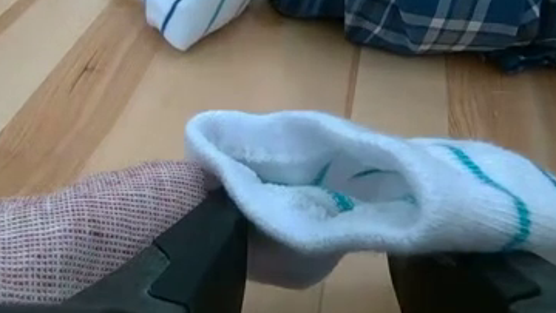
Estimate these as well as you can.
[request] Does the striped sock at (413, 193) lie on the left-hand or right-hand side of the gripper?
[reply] right
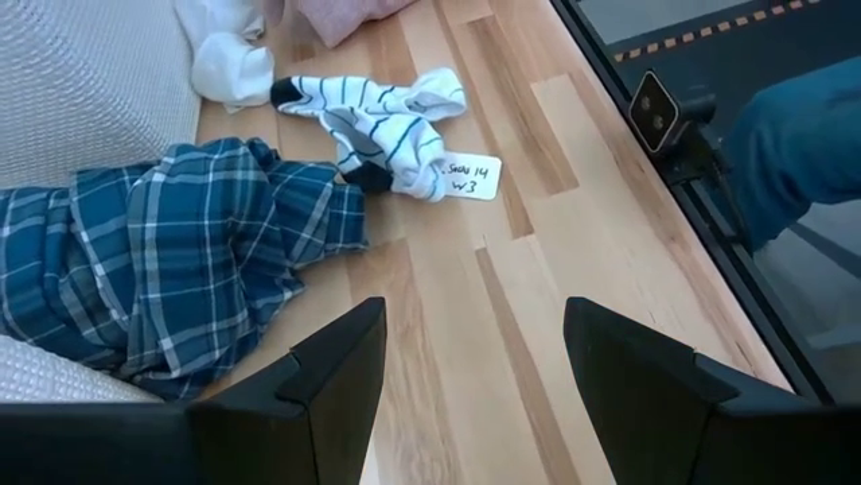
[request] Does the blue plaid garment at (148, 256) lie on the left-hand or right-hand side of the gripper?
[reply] left
